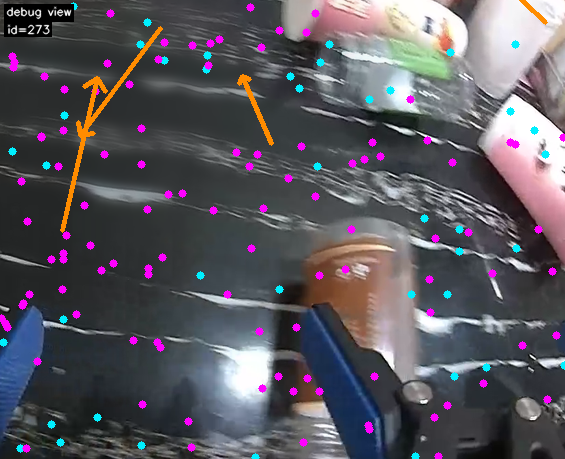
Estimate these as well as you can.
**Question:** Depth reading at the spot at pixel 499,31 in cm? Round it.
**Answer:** 36 centimetres

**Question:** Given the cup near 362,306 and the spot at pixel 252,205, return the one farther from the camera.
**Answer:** the spot at pixel 252,205

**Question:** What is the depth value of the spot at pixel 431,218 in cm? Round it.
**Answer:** 30 centimetres

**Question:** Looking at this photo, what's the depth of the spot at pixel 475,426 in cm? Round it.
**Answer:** 8 centimetres

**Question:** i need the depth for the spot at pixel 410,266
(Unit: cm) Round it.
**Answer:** 21 centimetres

